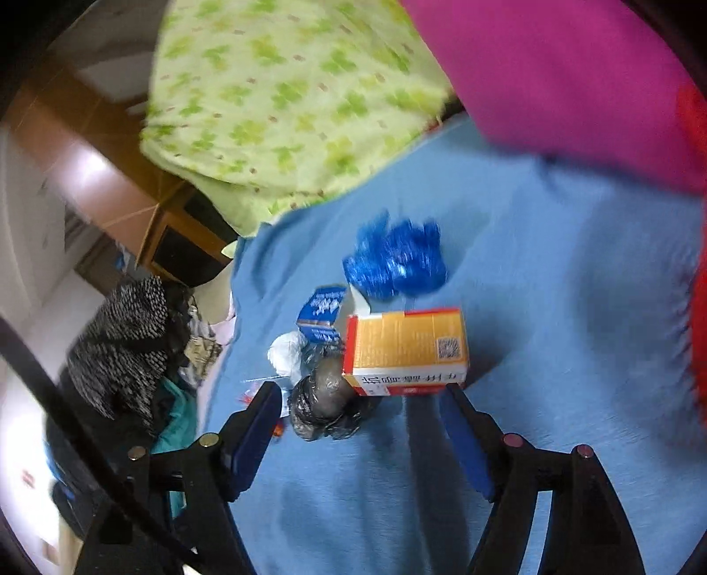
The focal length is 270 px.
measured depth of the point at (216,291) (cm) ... 85
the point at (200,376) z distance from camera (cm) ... 70
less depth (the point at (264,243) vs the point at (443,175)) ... point at (443,175)
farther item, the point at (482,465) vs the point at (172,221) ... point at (172,221)
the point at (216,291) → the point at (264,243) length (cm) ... 36
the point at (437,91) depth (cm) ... 51
